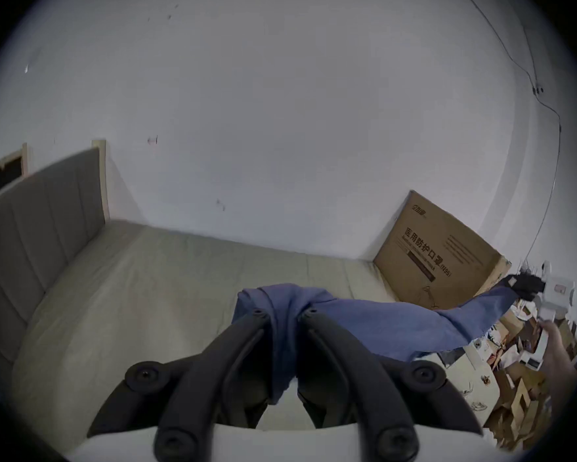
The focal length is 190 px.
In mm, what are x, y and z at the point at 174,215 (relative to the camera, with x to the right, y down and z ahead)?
(-505, -66, 726)

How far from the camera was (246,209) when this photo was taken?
78.0cm

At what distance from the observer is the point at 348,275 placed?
2.903ft

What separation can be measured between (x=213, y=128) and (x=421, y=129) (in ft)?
3.168

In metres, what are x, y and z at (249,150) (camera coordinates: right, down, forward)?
(-0.147, -0.305, 0.653)

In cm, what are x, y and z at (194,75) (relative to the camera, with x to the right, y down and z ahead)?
(-33.6, -55.9, 45.8)

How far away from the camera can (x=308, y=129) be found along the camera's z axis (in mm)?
646

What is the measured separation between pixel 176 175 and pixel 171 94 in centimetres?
32.9

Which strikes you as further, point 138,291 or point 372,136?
point 372,136

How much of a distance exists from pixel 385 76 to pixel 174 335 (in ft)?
3.922

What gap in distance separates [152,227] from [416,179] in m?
1.353

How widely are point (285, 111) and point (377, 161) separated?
46.7 centimetres

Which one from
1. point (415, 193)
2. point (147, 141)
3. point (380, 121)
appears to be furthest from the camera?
point (415, 193)

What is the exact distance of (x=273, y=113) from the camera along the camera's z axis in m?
0.595

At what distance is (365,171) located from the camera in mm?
777

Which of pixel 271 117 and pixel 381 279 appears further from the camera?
pixel 381 279

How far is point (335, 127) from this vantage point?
2.149 ft

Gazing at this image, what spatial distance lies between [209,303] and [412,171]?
108.4 cm

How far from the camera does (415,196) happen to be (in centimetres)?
85.9

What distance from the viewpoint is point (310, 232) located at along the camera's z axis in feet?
2.943

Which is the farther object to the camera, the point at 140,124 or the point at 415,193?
the point at 415,193

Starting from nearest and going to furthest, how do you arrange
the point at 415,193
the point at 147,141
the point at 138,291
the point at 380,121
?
the point at 138,291 → the point at 147,141 → the point at 380,121 → the point at 415,193

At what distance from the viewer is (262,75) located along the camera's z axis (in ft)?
1.677
